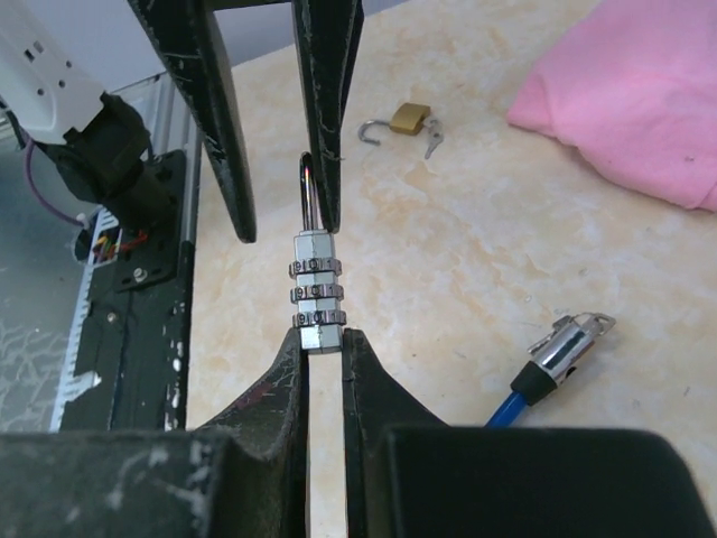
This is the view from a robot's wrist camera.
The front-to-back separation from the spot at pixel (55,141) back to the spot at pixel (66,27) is 10.0 inches.
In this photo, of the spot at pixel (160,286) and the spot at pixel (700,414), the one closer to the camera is the spot at pixel (700,414).
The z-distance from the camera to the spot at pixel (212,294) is 18.4 inches.
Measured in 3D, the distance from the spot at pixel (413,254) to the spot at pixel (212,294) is 7.8 inches.
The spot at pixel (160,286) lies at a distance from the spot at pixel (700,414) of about 18.0 inches.
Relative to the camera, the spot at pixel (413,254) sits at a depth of 16.8 inches.
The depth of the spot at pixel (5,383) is 18.4 inches.
